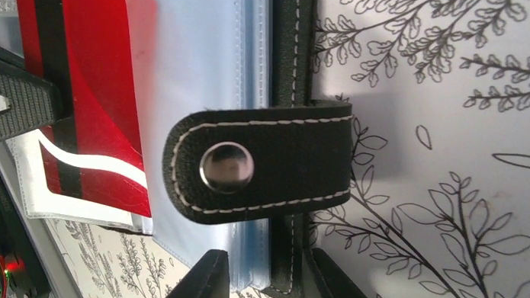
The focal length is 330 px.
side offset from the fingertips to the red credit card at x=87, y=27	left by 6.6 cm
fingertip plane to the red credit card at x=87, y=27	4.9 cm
fingers-to-red credit card at x=87, y=27 vertical offset, tool frame	up by 6.2 cm
